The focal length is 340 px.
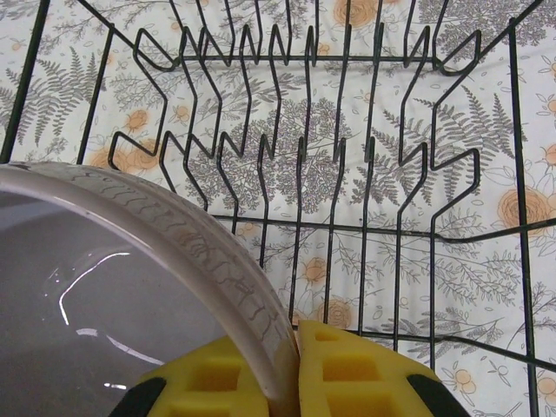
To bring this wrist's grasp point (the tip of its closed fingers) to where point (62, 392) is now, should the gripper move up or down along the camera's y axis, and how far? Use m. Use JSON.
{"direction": "down", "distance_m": 0.029}

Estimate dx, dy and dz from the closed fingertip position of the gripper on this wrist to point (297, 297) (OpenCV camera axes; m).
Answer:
(0.013, 0.037, 0.184)

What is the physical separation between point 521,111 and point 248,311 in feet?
1.075

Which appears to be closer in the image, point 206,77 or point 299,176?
point 299,176

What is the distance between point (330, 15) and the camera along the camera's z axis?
32.9cm

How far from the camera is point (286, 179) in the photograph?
0.982 feet

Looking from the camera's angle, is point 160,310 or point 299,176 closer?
point 160,310

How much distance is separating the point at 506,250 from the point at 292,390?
0.886 ft

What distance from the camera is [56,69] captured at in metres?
0.350

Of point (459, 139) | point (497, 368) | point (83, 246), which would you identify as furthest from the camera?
point (459, 139)

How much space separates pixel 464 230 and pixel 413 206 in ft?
0.146

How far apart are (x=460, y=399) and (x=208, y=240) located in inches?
10.65

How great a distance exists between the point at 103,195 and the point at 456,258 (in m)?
0.275

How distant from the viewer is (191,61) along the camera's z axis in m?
0.335

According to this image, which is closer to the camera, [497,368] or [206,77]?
[497,368]

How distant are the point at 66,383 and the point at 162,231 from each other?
9.8 cm

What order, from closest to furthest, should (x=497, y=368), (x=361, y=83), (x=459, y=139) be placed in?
(x=497, y=368)
(x=459, y=139)
(x=361, y=83)

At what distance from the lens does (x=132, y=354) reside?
0.121 m

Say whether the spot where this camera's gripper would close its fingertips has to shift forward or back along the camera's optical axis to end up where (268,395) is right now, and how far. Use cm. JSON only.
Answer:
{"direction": "back", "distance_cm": 3.5}

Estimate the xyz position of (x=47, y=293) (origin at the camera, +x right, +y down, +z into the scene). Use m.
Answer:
(-0.080, 0.029, 0.115)

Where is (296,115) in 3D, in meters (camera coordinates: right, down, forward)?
(0.015, -0.085, 0.311)

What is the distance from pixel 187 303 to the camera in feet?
0.362

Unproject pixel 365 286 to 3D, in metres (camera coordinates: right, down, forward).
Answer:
(0.068, 0.063, 0.273)

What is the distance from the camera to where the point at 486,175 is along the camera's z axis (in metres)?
0.281

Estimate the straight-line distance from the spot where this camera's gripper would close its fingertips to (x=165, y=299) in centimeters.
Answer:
4.4

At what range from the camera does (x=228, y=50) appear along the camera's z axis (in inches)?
13.13

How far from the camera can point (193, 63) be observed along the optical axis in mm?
334
